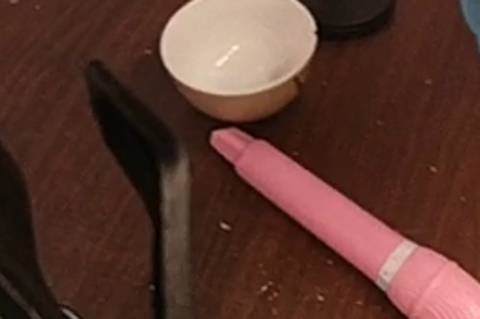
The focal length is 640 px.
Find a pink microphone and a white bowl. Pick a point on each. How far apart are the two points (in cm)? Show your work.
Pink microphone: pixel (428, 285), depth ≈ 35.8 cm
White bowl: pixel (239, 48), depth ≈ 51.2 cm
Gap across the image ≈ 19.6 cm
Depth gap = 51.2 − 35.8 = 15.4 cm
Distance = √(gap across the image² + depth gap²) = √(19.6² + 15.4²) = 24.9 cm
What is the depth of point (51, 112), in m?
0.530
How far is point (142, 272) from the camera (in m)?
0.427
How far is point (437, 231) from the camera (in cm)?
42.4
